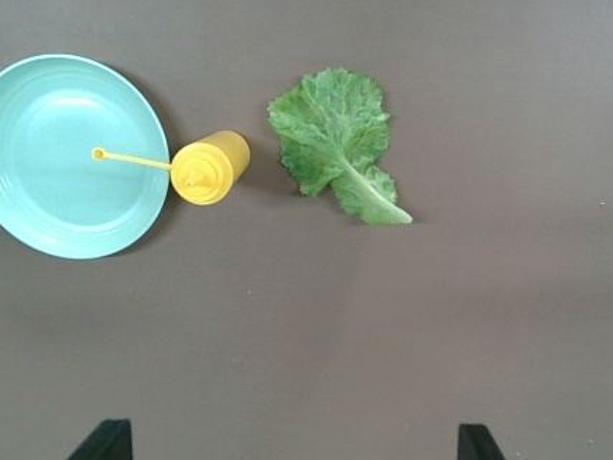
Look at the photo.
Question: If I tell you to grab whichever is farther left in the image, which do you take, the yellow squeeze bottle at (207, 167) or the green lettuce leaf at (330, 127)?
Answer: The yellow squeeze bottle.

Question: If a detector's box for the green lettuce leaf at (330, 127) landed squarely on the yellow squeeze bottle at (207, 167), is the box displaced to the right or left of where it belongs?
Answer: Left.

